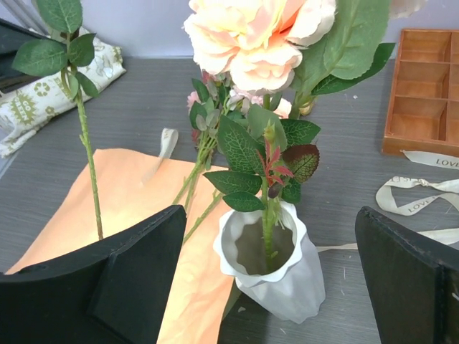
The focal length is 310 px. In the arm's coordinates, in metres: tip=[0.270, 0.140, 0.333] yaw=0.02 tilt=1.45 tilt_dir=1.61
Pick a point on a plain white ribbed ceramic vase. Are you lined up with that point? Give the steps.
Plain white ribbed ceramic vase: at (289, 286)
Spot straight below the gripper: (295, 271)
Gap right in the image ≈ -0.007 m
Gap up in the image ≈ -0.008 m
Image right, in the arm's axes = (cos(yaw), sin(yaw)) = (cos(0.02), sin(0.02)) = (1.000, 0.020)
Image up, in the arm's axes = (-sin(yaw), cos(yaw)) = (-0.020, 1.000)
Move = gap right · image right + gap up · image up = -0.007 · (1.000, 0.020) + (-0.008) · (-0.020, 1.000) = (-0.007, -0.008) m
New position = tip + move = (0.270, 0.140) + (-0.007, -0.008) = (0.263, 0.132) m
Length of the move = √((-0.007)² + (-0.008)²) = 0.011 m
Lined up (within 0.02 m)? 0.011 < 0.02, so yes
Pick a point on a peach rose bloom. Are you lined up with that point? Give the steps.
Peach rose bloom: at (259, 35)
Spot straight below the gripper: (295, 271)
Gap right in the image ≈ 0.009 m, after correcting for the viewing angle (in raw pixels, the point is left of the landing spot)
Gap up in the image ≈ 0.054 m
Image right, in the arm's axes = (cos(yaw), sin(yaw)) = (cos(0.02), sin(0.02)) = (1.000, 0.020)
Image up, in the arm's axes = (-sin(yaw), cos(yaw)) = (-0.020, 1.000)
Move = gap right · image right + gap up · image up = 0.009 · (1.000, 0.020) + 0.054 · (-0.020, 1.000) = (0.008, 0.054) m
New position = tip + move = (0.270, 0.140) + (0.008, 0.054) = (0.278, 0.194) m
Length of the move = √(0.008² + 0.054²) = 0.055 m
Lined up (within 0.02 m)? 0.055 ≥ 0.02, so no
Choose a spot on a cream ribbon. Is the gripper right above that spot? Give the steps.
Cream ribbon: at (439, 161)
Spot straight below the gripper: (295, 271)
Gap right in the image ≈ 0.208 m
Gap up in the image ≈ 0.211 m
Image right, in the arm's axes = (cos(yaw), sin(yaw)) = (cos(0.02), sin(0.02)) = (1.000, 0.020)
Image up, in the arm's axes = (-sin(yaw), cos(yaw)) = (-0.020, 1.000)
Move = gap right · image right + gap up · image up = 0.208 · (1.000, 0.020) + 0.211 · (-0.020, 1.000) = (0.204, 0.215) m
New position = tip + move = (0.270, 0.140) + (0.204, 0.215) = (0.474, 0.355) m
Length of the move = √(0.204² + 0.215²) = 0.296 m
Lined up (within 0.02 m)? 0.296 ≥ 0.02, so no
